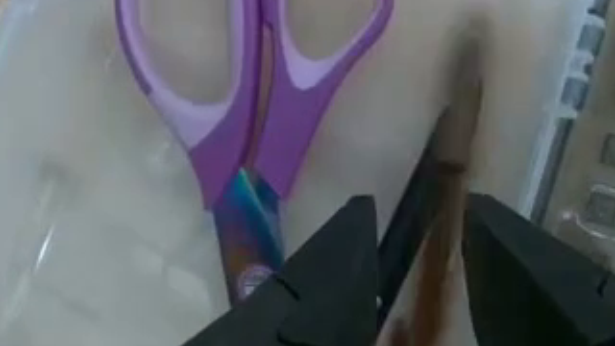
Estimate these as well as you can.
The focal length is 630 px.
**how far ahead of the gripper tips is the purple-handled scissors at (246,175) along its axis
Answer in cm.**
around 5.7 cm

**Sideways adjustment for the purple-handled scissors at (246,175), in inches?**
1.7 in to the left

